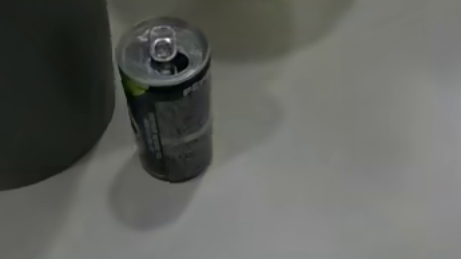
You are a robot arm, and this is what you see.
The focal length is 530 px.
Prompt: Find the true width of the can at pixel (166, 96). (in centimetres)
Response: That'd be about 4.8 cm.

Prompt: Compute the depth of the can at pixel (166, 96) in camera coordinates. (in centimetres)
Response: Close to 28.4 cm.

